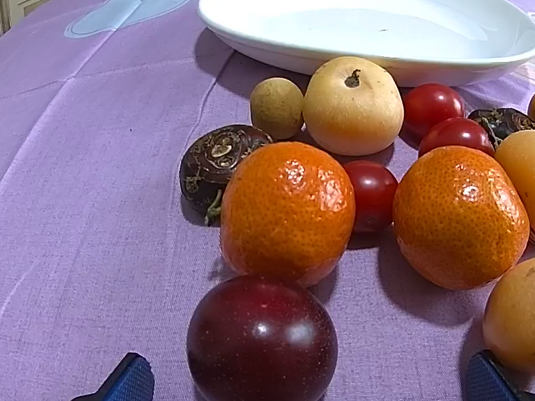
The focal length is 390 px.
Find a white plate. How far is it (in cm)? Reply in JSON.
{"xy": [428, 25], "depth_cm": 26.7}
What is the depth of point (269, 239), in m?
0.101
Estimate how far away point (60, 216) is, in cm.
15.4
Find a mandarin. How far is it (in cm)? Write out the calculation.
Location: (289, 197)
Edges: (223, 199), (352, 223)
Size in the image = √((352 - 223)² + (223 - 199)²) = 131 px
True size ≈ 3.7 cm
Depth = focal length · true size / size in the image = 390 · 3.7 / 131 = 11.0 cm
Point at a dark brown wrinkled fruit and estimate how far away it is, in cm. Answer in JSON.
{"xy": [209, 163], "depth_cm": 14.0}
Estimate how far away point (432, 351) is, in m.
0.118
